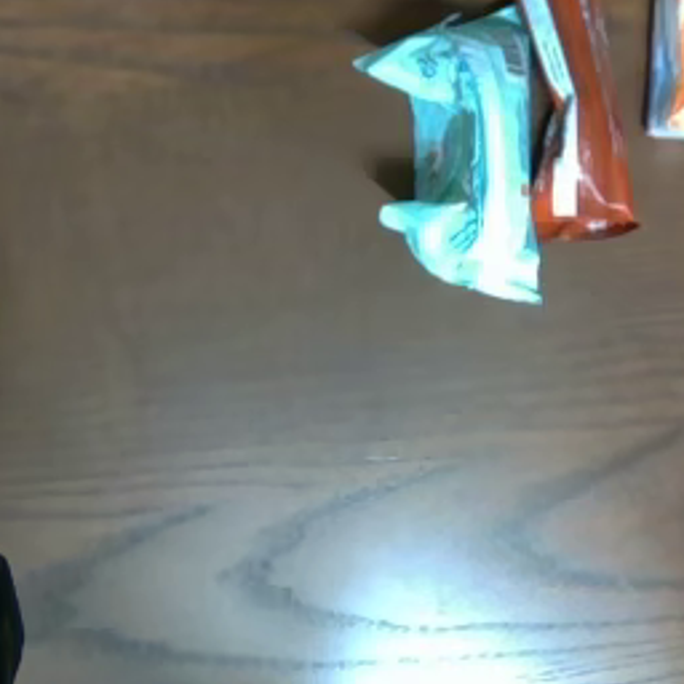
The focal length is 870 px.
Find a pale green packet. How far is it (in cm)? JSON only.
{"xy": [458, 65], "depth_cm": 33.5}
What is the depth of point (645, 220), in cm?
39.0
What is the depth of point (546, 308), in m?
0.386
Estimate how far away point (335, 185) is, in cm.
37.6
